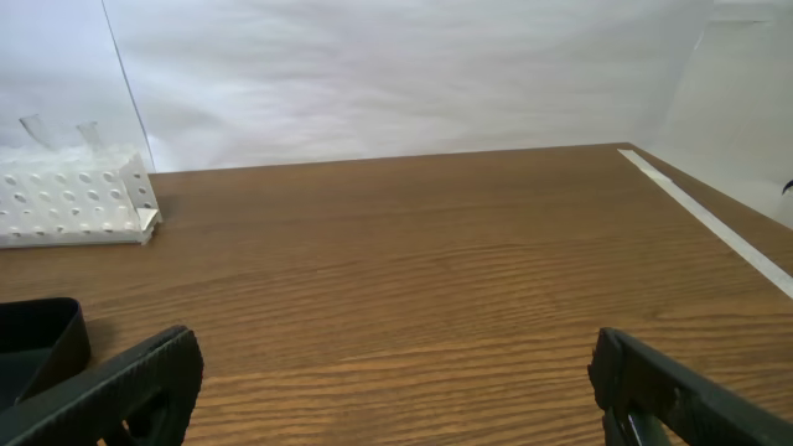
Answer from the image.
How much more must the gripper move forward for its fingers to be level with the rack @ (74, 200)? That'd be 26.0 centimetres.
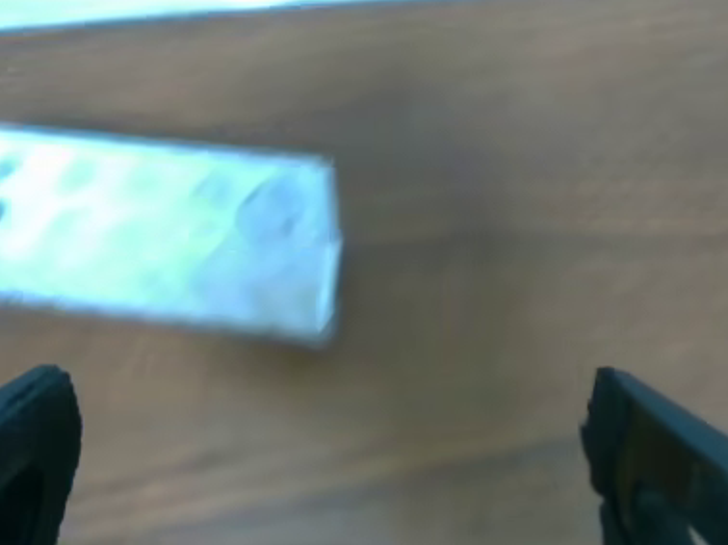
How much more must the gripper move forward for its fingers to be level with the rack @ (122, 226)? That'd be 13.1 centimetres.
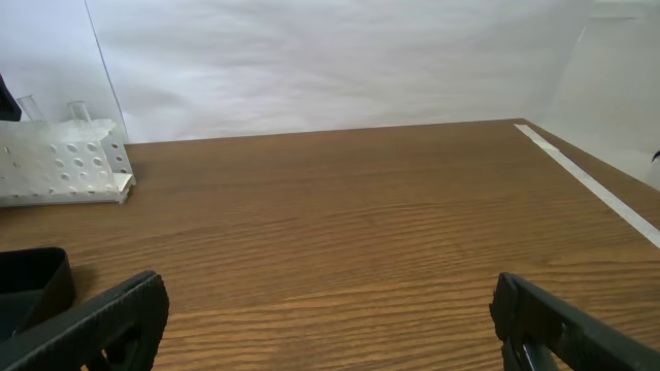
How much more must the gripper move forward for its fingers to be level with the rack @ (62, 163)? That'd be 26.1 centimetres.
